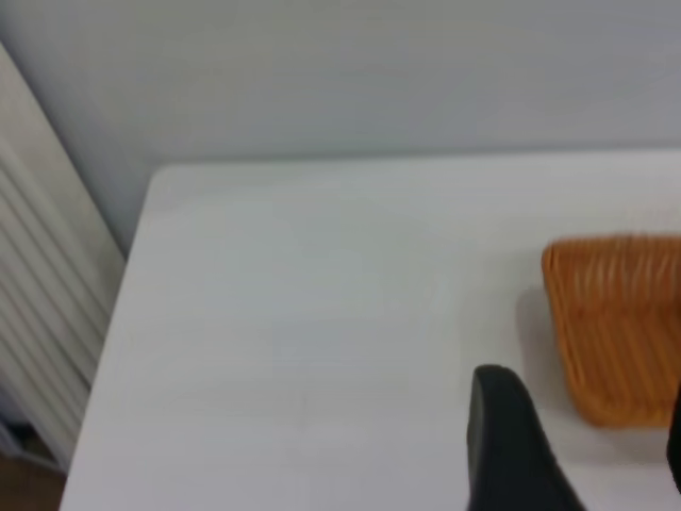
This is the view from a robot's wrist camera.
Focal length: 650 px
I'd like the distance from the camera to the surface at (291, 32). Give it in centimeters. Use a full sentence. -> The surface at (291, 32) appears at a camera distance of 72.0 centimeters.
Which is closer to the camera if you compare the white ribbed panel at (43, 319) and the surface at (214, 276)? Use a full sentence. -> Of the white ribbed panel at (43, 319) and the surface at (214, 276), nearest the camera position is the surface at (214, 276).
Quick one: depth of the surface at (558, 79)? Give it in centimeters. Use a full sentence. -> The surface at (558, 79) lies at roughly 76.7 centimeters from the camera.
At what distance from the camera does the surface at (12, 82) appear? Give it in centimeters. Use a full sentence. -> The range from the camera to the surface at (12, 82) is 73.5 centimeters.
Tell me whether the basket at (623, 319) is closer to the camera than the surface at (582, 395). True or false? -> false
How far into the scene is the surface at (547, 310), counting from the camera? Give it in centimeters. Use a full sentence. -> Seen from the camera, the surface at (547, 310) lies at a depth of 69.7 centimeters.
